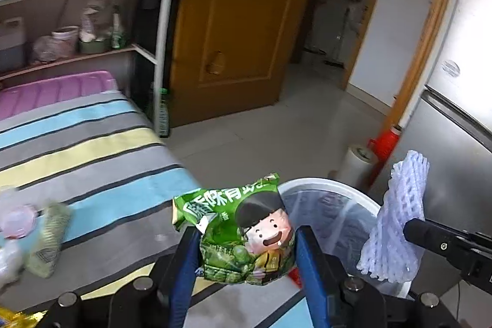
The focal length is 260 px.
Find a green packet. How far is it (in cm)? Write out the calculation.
Pixel: (247, 240)
Opposite edges: (225, 188), (245, 281)
Apparent size = sqrt((245 - 225)^2 + (281 - 188)^2) = 95 px
Actual size ≈ 4.3 cm
Depth = focal length * actual size / apparent size = 260 * 4.3 / 95 = 11.8 cm
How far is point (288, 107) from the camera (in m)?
1.810
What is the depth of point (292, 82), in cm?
231.3
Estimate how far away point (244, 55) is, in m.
1.326
